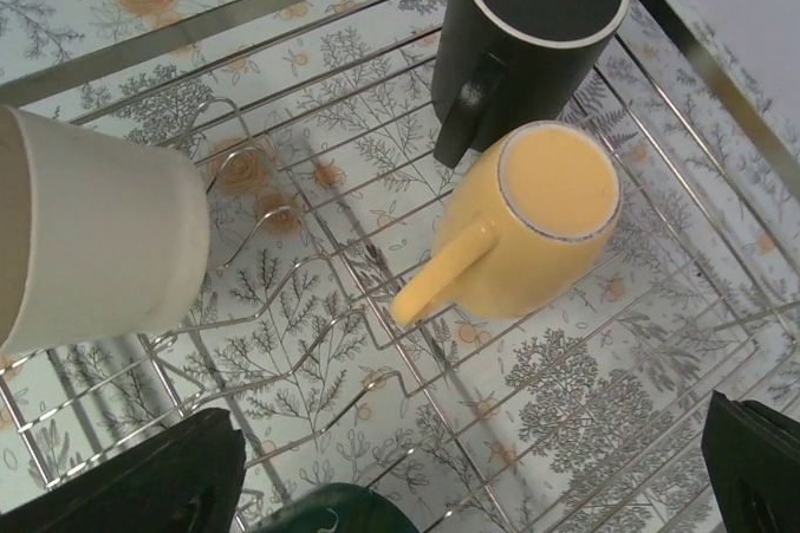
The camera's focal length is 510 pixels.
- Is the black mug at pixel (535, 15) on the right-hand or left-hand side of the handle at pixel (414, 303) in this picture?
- right
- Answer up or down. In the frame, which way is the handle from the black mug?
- down
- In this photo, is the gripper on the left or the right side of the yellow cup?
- left
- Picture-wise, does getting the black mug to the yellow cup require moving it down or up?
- down
